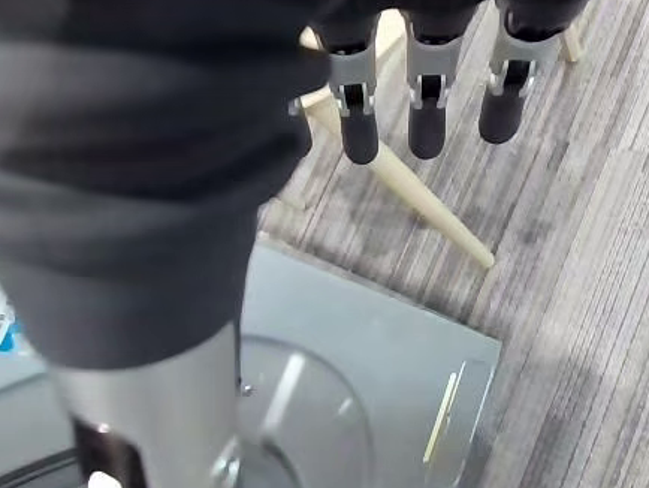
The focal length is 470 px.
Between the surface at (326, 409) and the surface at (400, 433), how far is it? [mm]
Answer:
around 130 mm
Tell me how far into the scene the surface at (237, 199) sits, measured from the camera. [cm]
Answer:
around 6.4 cm
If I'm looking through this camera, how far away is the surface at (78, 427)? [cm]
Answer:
around 8.4 cm
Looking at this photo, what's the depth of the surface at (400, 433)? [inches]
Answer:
around 17.1 in
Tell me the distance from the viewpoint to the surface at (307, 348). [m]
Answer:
around 0.312 m
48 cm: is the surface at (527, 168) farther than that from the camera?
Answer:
yes
